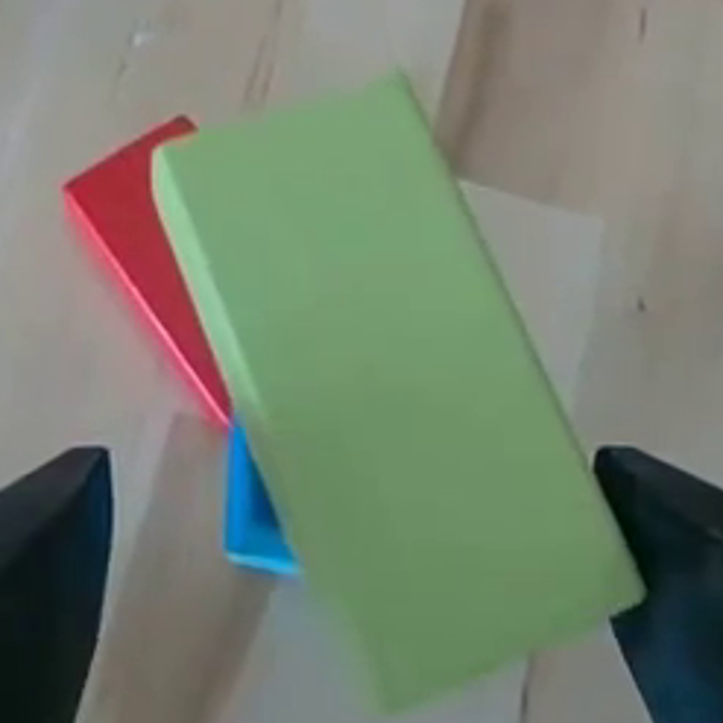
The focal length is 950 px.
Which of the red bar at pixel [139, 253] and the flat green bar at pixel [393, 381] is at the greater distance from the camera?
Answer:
the red bar
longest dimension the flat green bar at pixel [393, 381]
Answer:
2.3 inches
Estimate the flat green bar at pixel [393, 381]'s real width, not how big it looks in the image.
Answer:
1.2 inches
